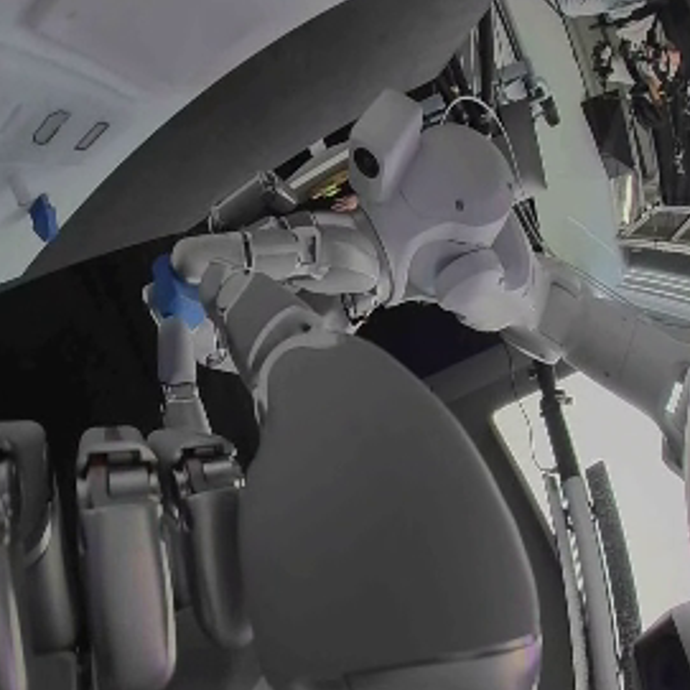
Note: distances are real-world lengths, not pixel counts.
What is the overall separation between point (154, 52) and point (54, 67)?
0.177 feet

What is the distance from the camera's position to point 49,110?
0.11m

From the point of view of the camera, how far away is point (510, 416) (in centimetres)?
236.4

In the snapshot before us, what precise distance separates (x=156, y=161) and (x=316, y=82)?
0.19 metres

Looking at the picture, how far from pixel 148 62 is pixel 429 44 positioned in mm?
390

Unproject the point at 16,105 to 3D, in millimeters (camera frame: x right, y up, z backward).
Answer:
(-133, 91, -90)

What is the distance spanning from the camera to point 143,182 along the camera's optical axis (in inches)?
12.33

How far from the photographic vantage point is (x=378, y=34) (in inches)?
12.08

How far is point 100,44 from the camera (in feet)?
0.34

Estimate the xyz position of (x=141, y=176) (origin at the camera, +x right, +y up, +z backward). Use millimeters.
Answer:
(-201, 146, -297)

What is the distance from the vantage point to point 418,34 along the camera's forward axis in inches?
13.85

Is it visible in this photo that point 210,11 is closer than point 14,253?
Yes

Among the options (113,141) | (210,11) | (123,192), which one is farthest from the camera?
(123,192)

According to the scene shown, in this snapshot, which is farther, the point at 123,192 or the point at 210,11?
the point at 123,192

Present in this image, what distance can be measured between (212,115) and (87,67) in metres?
0.18

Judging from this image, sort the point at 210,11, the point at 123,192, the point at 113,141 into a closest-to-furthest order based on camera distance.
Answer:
the point at 210,11, the point at 113,141, the point at 123,192

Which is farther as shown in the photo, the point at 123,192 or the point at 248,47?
the point at 123,192

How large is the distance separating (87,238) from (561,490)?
850mm

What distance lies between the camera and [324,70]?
0.33m

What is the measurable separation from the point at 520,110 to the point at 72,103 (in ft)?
5.44

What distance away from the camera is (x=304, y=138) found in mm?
570

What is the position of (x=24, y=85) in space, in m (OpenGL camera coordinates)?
(-0.123, 0.094, -0.086)

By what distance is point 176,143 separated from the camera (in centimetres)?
28.6
